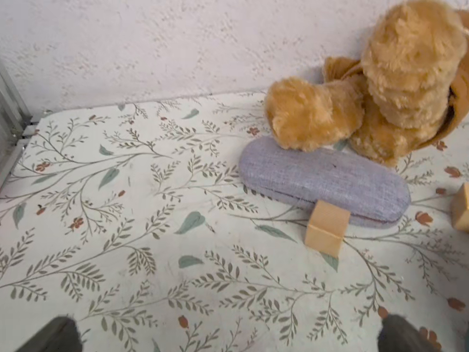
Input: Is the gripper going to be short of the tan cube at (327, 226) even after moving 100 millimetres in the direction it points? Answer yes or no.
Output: Yes
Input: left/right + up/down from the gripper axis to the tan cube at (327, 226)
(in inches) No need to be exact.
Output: The gripper should go 3 inches to the right and 3 inches down.
